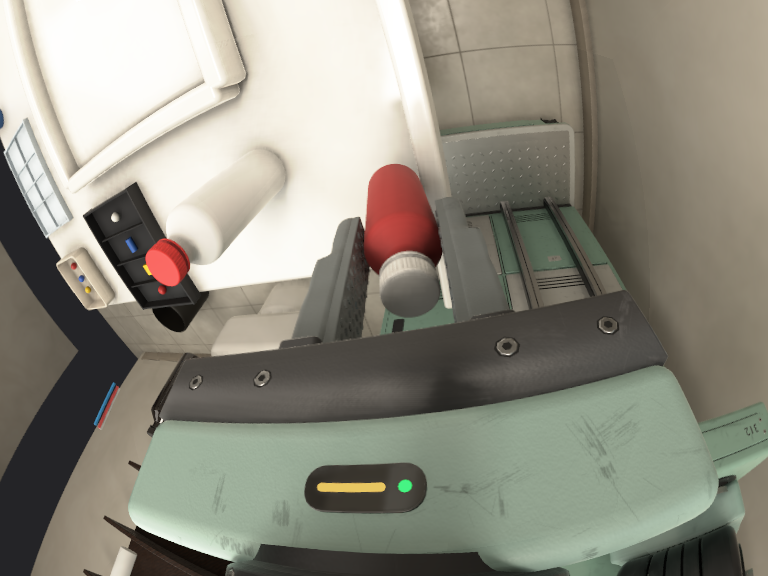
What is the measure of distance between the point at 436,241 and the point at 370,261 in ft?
0.088

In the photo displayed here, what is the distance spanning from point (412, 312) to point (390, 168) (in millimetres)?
100

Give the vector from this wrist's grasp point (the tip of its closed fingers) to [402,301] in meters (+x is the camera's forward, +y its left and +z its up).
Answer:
(-0.040, 0.002, -0.032)

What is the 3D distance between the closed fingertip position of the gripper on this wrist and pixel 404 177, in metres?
0.032

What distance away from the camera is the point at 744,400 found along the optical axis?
0.304 m

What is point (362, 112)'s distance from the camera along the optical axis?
0.225 m

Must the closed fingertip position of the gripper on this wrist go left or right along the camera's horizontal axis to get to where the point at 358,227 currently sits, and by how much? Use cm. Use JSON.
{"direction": "left", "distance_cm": 1.9}

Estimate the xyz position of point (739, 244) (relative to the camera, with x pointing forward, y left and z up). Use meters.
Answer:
(0.325, -0.573, 0.070)

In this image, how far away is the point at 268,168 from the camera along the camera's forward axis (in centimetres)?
23.8

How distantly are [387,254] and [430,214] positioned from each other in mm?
27

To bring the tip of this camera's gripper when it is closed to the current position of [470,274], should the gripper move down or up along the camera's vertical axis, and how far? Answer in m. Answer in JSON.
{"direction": "down", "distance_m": 0.024}

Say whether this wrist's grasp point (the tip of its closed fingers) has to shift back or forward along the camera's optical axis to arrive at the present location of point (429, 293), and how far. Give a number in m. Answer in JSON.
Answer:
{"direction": "back", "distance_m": 0.042}

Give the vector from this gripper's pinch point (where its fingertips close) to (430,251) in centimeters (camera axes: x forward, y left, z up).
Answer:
(-2.4, -0.9, -1.4)

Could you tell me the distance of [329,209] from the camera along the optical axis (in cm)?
28.2

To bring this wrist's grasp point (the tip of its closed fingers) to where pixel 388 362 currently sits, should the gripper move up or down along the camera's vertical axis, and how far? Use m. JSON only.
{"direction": "down", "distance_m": 0.042}

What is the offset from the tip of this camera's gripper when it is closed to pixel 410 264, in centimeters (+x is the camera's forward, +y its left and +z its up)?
(-4.5, 0.0, -2.0)

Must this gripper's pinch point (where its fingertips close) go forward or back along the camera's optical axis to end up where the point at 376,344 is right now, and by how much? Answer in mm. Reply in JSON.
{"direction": "back", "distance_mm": 82}

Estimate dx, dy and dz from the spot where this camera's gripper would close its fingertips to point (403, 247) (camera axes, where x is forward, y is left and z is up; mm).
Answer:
(-30, 1, -13)

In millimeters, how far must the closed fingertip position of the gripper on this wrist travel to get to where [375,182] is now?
37

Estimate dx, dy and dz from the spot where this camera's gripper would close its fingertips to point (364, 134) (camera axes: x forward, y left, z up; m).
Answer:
(0.086, 0.023, 0.088)
